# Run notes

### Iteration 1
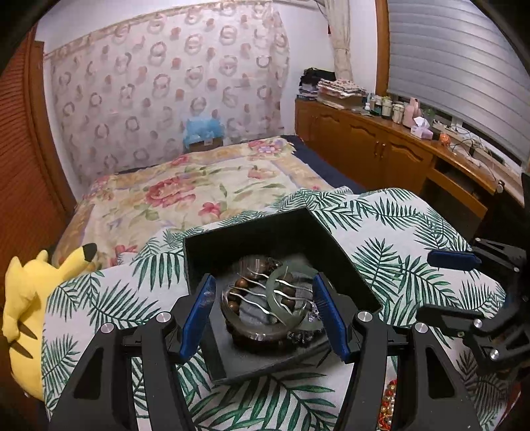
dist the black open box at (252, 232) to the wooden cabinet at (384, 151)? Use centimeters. Approx. 135.6 centimetres.
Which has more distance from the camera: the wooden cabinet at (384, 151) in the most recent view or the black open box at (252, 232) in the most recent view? The wooden cabinet.

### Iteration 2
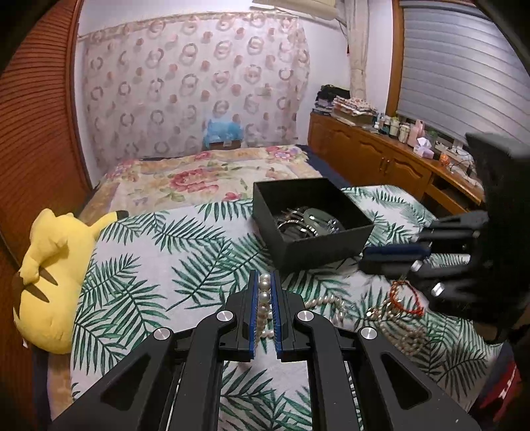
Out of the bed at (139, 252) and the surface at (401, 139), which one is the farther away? The surface at (401, 139).
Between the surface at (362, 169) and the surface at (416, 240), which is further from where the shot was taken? The surface at (362, 169).
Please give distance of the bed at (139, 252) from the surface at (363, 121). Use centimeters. Approx. 190.7 centimetres.
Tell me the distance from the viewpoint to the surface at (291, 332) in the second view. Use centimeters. Approx. 7.2 centimetres.
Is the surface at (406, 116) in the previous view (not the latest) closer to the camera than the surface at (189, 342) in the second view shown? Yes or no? No.
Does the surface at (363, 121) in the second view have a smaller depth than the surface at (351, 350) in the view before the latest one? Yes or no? No.
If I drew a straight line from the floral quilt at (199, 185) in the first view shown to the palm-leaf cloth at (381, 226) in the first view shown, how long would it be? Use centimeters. Approx. 84.2 centimetres.
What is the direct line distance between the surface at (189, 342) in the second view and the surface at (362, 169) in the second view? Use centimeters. Approx. 178.6 centimetres.
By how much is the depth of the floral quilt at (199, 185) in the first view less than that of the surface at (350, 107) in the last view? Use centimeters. 53.3 centimetres.
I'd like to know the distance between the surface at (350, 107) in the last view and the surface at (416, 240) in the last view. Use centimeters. Approx. 179.8 centimetres.
